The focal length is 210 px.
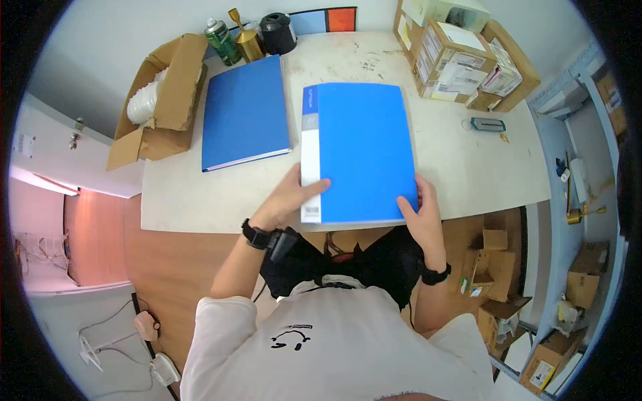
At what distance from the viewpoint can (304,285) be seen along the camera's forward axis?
528mm

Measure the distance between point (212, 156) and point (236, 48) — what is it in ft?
1.118

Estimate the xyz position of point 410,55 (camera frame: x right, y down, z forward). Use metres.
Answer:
(0.255, -0.391, 0.454)

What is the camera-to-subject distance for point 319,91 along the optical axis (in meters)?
0.430

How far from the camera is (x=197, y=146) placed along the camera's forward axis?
17.85 inches

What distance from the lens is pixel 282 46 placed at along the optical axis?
0.491 metres

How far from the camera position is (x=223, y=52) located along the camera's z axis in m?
0.454

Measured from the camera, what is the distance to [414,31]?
367 millimetres

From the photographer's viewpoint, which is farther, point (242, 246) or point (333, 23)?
point (333, 23)

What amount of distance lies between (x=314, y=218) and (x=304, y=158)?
0.119 meters

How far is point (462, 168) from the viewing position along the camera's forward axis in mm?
398

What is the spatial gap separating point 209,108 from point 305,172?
0.353 m

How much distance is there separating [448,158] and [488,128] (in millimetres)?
186

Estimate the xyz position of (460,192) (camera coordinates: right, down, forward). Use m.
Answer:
(0.315, 0.002, 0.388)

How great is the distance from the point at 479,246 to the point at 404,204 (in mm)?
935

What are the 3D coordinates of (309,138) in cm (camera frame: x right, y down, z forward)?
(-2.4, -10.6, 40.3)

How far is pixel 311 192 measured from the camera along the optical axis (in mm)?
372

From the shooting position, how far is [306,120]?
413 mm

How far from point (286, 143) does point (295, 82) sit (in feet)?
0.618
